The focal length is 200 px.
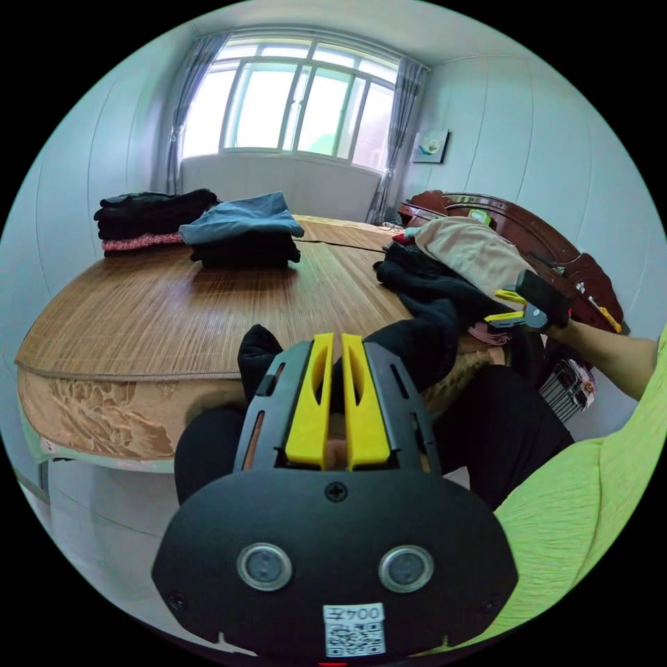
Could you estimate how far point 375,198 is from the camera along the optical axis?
2.696 meters

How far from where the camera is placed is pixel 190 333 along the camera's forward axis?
14.13 inches

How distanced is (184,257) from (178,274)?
0.652 feet

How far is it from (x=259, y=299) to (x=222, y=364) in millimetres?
247

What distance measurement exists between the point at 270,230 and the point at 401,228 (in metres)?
2.333

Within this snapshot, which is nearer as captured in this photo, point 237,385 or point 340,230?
point 237,385

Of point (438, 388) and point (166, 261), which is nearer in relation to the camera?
point (438, 388)

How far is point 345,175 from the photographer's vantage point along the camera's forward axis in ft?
7.817

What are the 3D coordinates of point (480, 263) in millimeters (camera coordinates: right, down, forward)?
(657, -344, 702)

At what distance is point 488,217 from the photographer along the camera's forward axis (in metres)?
1.348

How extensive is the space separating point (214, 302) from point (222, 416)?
0.338 metres

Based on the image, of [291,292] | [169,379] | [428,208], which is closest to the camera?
[169,379]

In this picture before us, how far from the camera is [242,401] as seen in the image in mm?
301

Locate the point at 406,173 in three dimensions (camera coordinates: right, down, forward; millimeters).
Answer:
(1173, -2753, 2416)

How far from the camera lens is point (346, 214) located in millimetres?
2788

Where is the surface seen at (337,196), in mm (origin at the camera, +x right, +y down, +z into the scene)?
(31, -2216, 2572)

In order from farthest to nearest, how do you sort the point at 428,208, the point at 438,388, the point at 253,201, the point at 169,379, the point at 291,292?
1. the point at 428,208
2. the point at 253,201
3. the point at 291,292
4. the point at 438,388
5. the point at 169,379

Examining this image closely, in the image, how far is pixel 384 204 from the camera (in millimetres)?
2703

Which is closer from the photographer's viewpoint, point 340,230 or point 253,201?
point 253,201

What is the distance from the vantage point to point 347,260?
0.906 metres

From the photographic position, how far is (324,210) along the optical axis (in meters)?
2.670

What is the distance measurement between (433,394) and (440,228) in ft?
3.005

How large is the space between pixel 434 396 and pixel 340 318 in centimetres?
32.6
